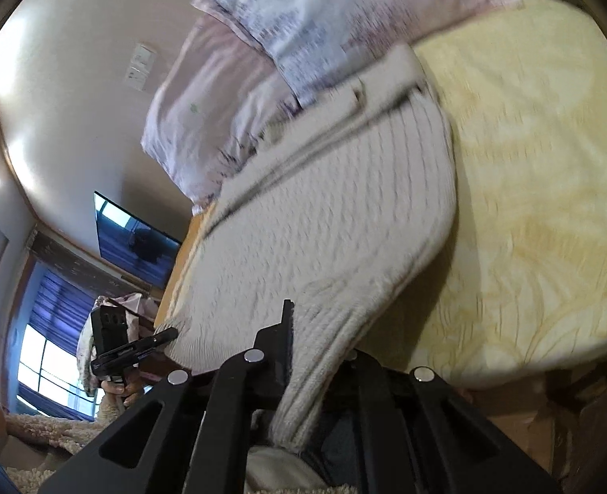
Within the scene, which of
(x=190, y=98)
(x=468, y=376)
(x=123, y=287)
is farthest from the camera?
(x=123, y=287)

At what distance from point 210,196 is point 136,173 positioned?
537 millimetres

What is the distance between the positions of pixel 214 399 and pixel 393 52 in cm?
40.4

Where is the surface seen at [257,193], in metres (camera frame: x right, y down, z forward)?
(-0.082, -0.096, 0.430)

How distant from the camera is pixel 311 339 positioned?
0.093 m

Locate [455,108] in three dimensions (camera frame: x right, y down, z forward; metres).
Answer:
(0.143, -0.128, 0.170)

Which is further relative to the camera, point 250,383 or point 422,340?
point 422,340

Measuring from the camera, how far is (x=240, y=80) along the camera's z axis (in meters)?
0.425

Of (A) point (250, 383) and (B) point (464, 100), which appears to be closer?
(A) point (250, 383)

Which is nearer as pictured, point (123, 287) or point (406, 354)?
point (406, 354)

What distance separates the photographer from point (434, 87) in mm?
203

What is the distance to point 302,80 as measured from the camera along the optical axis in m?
0.383

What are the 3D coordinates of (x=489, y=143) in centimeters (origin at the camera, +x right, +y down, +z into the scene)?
(13.9, -7.6, 13.2)

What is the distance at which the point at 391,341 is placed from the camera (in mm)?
134

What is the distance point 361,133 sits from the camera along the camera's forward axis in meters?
0.272

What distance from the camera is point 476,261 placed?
0.116 metres

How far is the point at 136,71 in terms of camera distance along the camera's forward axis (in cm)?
46.5

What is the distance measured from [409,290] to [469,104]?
7.01 inches

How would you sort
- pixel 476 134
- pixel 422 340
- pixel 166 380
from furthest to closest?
pixel 476 134
pixel 422 340
pixel 166 380

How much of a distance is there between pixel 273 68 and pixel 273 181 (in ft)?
0.872

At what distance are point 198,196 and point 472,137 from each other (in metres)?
0.736

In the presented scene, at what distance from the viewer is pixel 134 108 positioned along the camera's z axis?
0.597 meters
